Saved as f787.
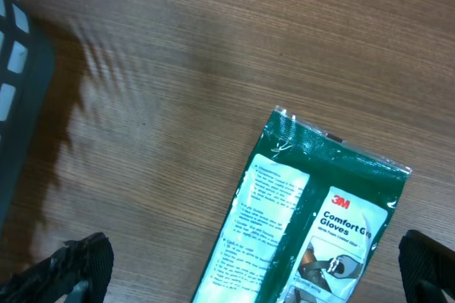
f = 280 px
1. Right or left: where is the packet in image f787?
right
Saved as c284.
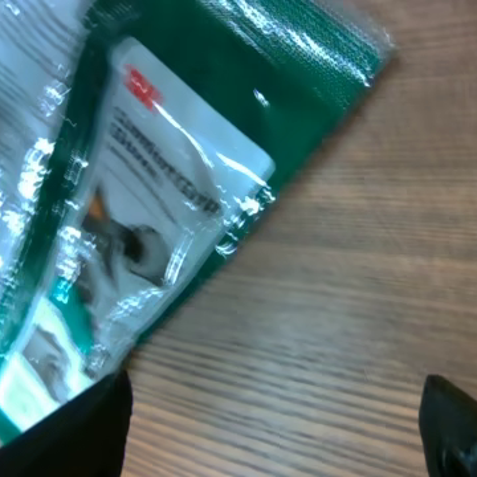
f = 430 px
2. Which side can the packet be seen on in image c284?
left
